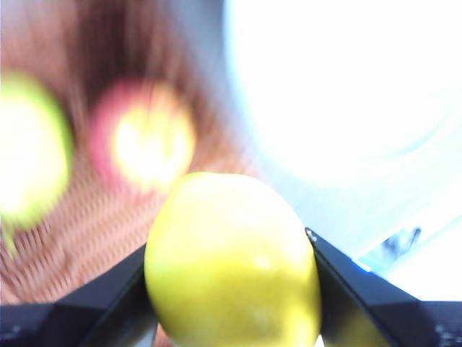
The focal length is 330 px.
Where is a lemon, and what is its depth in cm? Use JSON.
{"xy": [231, 264], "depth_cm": 8.6}
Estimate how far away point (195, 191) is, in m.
0.103
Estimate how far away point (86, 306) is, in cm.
7.7
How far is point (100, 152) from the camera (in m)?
0.213
